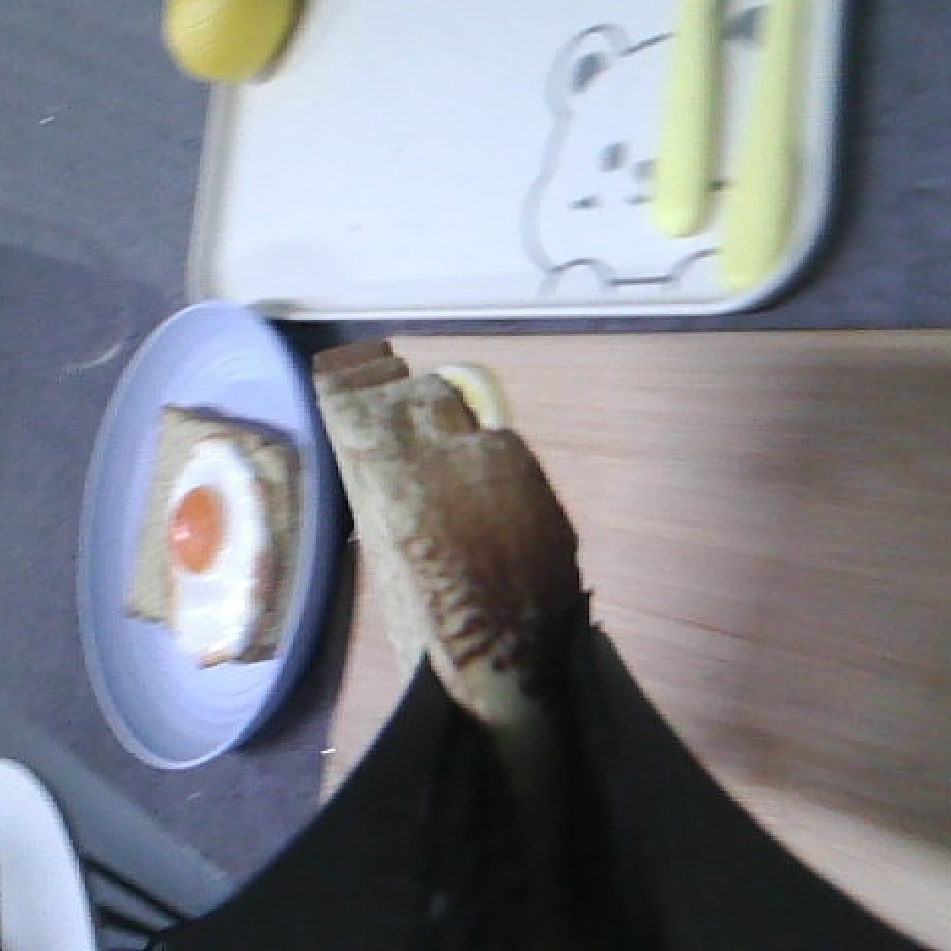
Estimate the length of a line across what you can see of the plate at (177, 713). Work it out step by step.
Physical span ≈ 21.1 cm
Edge pixels: (198, 763), (221, 304)
Span in pixels = √((221 - 198)² + (763 - 304)²) = 460 px
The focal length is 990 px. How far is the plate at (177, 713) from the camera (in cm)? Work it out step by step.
Distance from the camera = focal length × physical span / span in pixels = 990 × 21.1 / 460 = 45.4 cm
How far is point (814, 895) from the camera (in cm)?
6.7
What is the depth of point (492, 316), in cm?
36.2
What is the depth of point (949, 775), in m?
0.228
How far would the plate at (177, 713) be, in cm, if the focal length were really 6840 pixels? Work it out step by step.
Distance from the camera = focal length × physical span / span in pixels = 6840 × 21.1 / 460 = 313.7 cm
